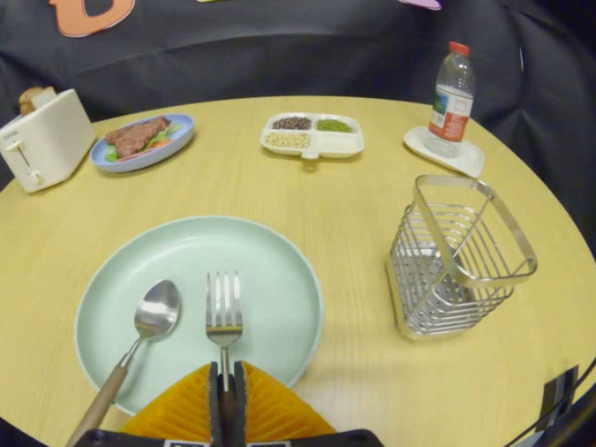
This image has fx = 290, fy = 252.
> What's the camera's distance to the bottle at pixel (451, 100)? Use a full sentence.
The distance from the camera to the bottle at pixel (451, 100) is 34.1 centimeters.
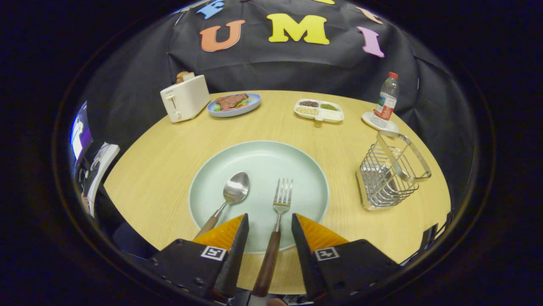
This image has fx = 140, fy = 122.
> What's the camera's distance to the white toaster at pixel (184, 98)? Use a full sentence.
The distance from the camera to the white toaster at pixel (184, 98) is 33.5 centimeters.
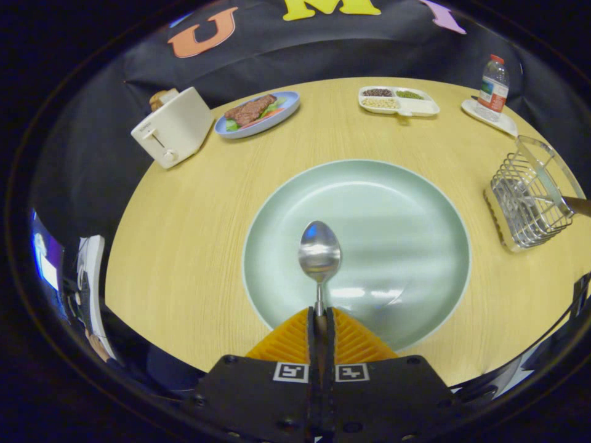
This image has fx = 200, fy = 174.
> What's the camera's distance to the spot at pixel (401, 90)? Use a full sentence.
The distance from the camera to the spot at pixel (401, 90) is 30.9 centimeters.
